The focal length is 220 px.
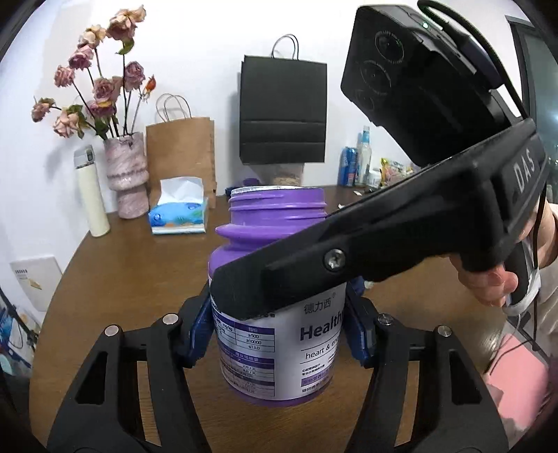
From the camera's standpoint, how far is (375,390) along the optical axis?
4.2 cm

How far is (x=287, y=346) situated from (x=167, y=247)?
0.414m

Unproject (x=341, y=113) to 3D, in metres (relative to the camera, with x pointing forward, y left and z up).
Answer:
(0.736, -0.252, 0.424)

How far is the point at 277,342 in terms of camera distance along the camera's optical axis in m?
0.068

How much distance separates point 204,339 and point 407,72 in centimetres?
15.1

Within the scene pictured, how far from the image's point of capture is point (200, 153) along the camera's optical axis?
0.546m

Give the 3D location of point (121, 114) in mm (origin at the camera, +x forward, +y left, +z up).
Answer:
(409, 418, 289)

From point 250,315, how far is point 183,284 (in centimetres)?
30.8

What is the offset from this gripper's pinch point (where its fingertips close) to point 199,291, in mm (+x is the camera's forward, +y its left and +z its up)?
(179, 121, -75)

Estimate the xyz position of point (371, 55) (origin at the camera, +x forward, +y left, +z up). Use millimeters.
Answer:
(81, -51, 90)

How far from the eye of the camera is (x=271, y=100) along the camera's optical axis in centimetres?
51.9

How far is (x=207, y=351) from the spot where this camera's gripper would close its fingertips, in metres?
0.172

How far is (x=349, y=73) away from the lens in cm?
10.9

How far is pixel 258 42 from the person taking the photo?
0.511 meters

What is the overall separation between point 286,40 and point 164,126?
1.614 feet

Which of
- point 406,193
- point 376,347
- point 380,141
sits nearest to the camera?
point 406,193

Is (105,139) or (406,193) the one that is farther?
(105,139)

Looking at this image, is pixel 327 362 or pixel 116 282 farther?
pixel 116 282

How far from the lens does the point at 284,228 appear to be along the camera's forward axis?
0.262 ft

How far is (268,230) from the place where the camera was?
3.07 inches

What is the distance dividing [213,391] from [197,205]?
38.8 cm

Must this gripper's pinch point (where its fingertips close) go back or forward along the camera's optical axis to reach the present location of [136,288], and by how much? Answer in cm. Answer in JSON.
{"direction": "forward", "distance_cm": 16.3}

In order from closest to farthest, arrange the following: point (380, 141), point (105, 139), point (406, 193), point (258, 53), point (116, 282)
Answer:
point (406, 193) < point (116, 282) < point (105, 139) < point (258, 53) < point (380, 141)

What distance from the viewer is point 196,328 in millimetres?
72

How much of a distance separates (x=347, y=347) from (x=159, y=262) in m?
0.351

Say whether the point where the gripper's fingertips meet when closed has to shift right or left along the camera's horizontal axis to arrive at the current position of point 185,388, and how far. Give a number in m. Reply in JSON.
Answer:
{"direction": "left", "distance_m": 0.027}

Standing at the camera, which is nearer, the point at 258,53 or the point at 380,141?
the point at 258,53
